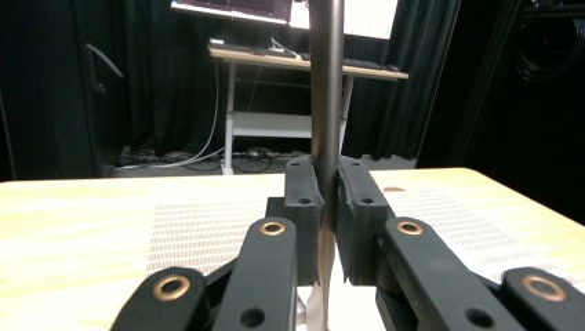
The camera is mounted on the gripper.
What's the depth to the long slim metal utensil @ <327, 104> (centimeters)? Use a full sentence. From where the picture was taken, the long slim metal utensil @ <327, 104> is about 8.7 cm away.
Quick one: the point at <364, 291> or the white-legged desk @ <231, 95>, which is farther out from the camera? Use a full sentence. Of the white-legged desk @ <231, 95> and the point at <364, 291>, the one sitting further away is the white-legged desk @ <231, 95>.
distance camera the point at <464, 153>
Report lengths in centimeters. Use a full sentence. Looking through the camera, the point at <464, 153> is about 138.7 cm away.
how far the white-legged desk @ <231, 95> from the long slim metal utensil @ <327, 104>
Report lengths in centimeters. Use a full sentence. distance from the white-legged desk @ <231, 95> to the long slim metal utensil @ <327, 104> is roughly 164.3 cm
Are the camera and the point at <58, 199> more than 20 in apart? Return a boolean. False
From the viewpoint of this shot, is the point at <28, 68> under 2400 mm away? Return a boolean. True
